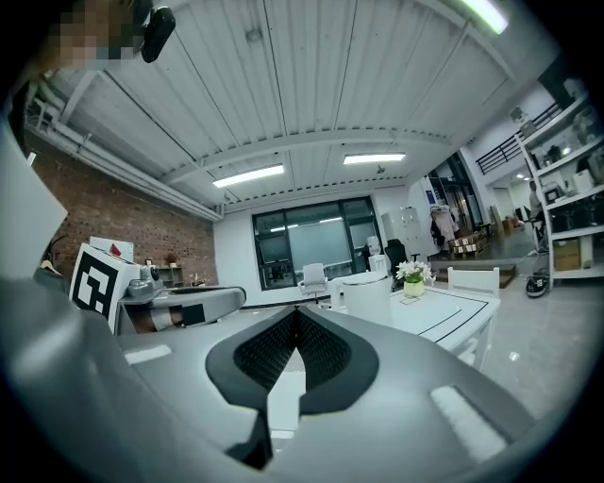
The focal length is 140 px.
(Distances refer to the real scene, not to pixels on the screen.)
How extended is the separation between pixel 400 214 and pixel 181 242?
503.1cm

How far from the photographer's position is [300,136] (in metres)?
1.798

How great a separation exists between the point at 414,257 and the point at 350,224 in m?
1.834

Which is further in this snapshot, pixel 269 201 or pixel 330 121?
pixel 269 201

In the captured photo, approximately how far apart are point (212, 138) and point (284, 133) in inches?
39.59

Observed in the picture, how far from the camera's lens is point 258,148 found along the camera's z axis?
5.889 feet

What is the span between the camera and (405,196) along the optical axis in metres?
3.647

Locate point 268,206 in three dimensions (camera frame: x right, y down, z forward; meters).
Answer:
(-0.902, -0.907, 3.882)

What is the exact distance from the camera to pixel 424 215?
3.525 meters

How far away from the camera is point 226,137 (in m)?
1.597

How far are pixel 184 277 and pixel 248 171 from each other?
237.6cm

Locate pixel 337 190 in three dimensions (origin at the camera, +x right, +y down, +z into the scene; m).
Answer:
(0.983, -1.305, 3.669)

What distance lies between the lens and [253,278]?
3561 millimetres

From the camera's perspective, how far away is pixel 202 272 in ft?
9.554

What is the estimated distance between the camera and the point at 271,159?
230.2 centimetres

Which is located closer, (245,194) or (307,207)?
(245,194)

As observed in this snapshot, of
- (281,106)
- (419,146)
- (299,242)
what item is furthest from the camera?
(299,242)

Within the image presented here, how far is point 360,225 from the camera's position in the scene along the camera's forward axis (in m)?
3.855

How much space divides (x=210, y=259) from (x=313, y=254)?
2731 millimetres

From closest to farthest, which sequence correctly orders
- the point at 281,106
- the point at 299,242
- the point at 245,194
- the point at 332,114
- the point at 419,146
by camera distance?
the point at 281,106
the point at 332,114
the point at 419,146
the point at 245,194
the point at 299,242

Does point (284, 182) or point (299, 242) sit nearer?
point (284, 182)

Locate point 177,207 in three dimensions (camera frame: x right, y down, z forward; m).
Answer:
(-2.569, -0.659, 2.414)

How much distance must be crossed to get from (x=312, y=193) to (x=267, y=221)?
4.817 ft
